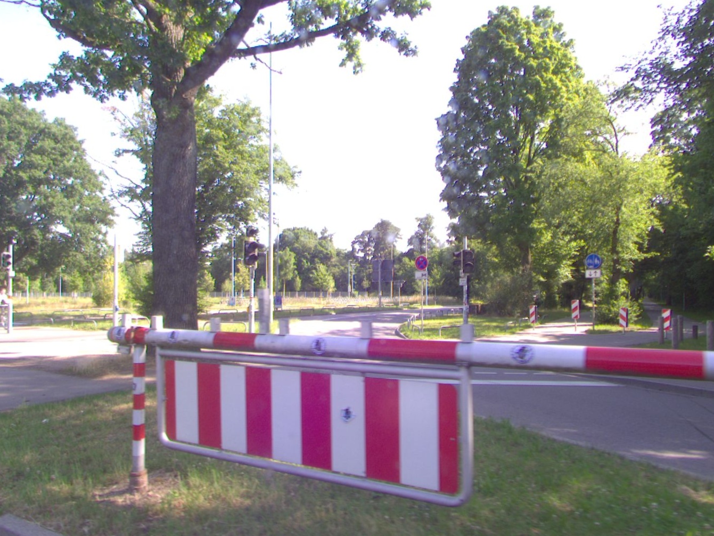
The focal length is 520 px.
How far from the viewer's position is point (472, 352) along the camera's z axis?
15848 mm

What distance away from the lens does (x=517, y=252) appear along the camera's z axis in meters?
40.6

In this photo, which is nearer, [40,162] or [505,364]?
[505,364]

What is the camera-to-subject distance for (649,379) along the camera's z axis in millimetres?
10107

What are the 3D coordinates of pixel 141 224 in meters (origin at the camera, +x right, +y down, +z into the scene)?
(-11.48, -2.24, 27.71)

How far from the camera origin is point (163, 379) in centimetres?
868

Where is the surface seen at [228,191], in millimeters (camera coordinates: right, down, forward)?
(-7247, -4165, 29597)

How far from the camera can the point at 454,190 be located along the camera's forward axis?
118ft

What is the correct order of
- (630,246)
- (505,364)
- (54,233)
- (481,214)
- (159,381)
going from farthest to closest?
(54,233) → (481,214) → (630,246) → (505,364) → (159,381)

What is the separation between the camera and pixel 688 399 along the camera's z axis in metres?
8.73

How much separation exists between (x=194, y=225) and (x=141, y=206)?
21.6 metres

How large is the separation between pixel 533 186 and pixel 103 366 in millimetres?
28506

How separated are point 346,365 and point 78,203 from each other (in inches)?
1785

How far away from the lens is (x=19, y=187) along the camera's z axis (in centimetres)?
5035

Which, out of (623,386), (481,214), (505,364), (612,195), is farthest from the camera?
(481,214)

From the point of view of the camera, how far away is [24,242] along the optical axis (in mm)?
50250

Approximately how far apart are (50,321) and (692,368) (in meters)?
28.3

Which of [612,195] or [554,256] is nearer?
[612,195]

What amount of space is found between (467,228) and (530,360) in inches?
904

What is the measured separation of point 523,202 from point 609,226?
814cm

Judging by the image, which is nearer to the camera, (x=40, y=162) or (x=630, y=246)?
(x=630, y=246)

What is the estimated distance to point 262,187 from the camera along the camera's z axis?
31439mm

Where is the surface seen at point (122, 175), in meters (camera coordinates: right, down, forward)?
(-14.12, -5.37, 31.45)
